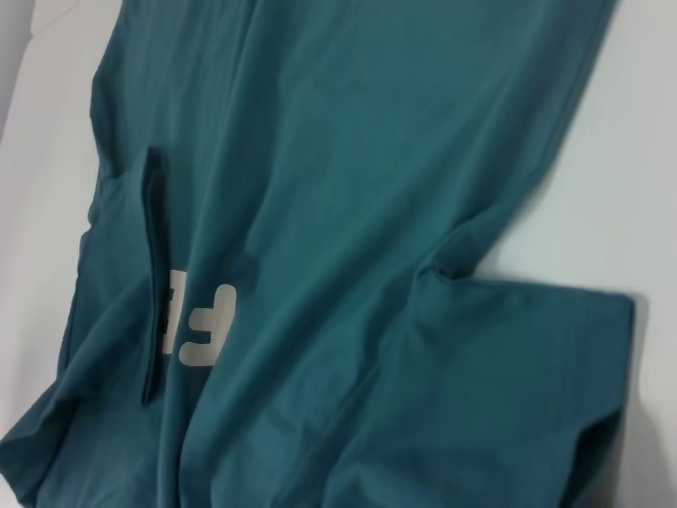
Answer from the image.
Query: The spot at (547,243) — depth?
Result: 23 centimetres.
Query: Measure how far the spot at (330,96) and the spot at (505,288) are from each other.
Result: 16 centimetres.
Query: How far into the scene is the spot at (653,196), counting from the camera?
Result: 21 centimetres.
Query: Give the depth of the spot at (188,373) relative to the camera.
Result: 36 centimetres.
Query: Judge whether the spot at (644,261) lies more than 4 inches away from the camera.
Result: Yes.
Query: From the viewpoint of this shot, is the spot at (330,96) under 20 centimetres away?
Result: No.
